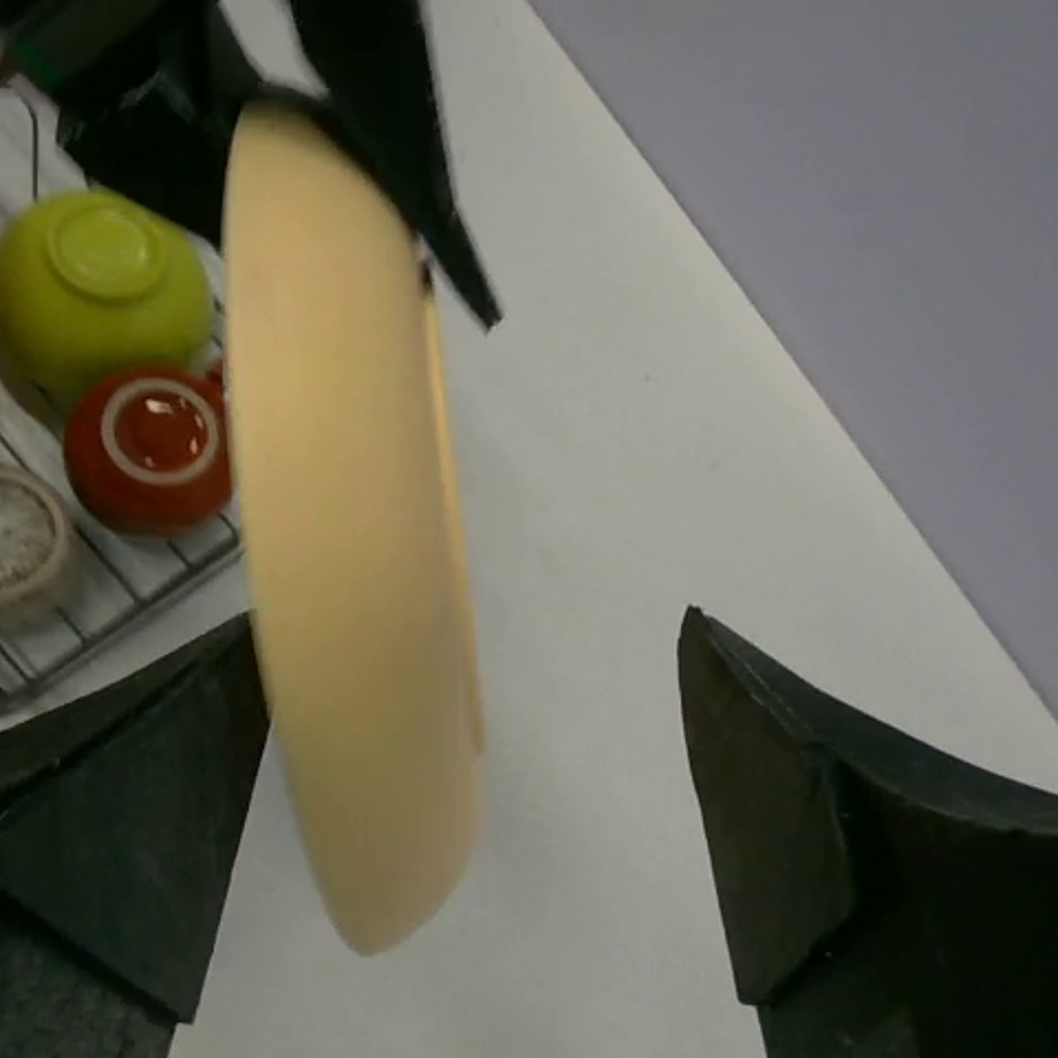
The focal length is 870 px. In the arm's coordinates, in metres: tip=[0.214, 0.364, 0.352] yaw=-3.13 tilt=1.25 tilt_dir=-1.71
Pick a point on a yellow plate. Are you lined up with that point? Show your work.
Yellow plate: at (342, 457)
Going straight down, the gripper lands at: (238, 763)
Gap right in the picture: about -0.029 m, after correcting for the viewing angle (in raw pixels, the point is right of the landing spot)
Gap up in the picture: about 0.019 m
Picture right, in the arm's axes = (cos(yaw), sin(yaw)) = (cos(-3.13), sin(-3.13)) = (-1.000, -0.012)
Picture up, in the arm's axes = (-sin(yaw), cos(yaw)) = (0.012, -1.000)
Move = gap right * picture right + gap up * picture up = -0.029 * (-1.000, -0.012) + 0.019 * (0.012, -1.000) = (0.029, -0.019) m
New position = tip + move = (0.214, 0.364) + (0.029, -0.019) = (0.243, 0.345) m
Length of the move = sqrt(0.029^2 + (-0.019)^2) = 0.035 m
Lined up (within 0.02 m)? 0.035 >= 0.02, so no
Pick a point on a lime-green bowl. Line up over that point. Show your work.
Lime-green bowl: at (98, 292)
Going straight down, the gripper lands at: (238, 763)
Gap right in the picture: about -0.093 m
Gap up in the picture: about 0.198 m
Picture right, in the arm's axes = (cos(yaw), sin(yaw)) = (cos(-3.13), sin(-3.13)) = (-1.000, -0.012)
Picture up, in the arm's axes = (-sin(yaw), cos(yaw)) = (0.012, -1.000)
Move = gap right * picture right + gap up * picture up = -0.093 * (-1.000, -0.012) + 0.198 * (0.012, -1.000) = (0.095, -0.197) m
New position = tip + move = (0.214, 0.364) + (0.095, -0.197) = (0.309, 0.167) m
Length of the move = sqrt(0.095^2 + (-0.197)^2) = 0.219 m
Lined up to begin with (within 0.02 m)? 0.219 >= 0.02, so no
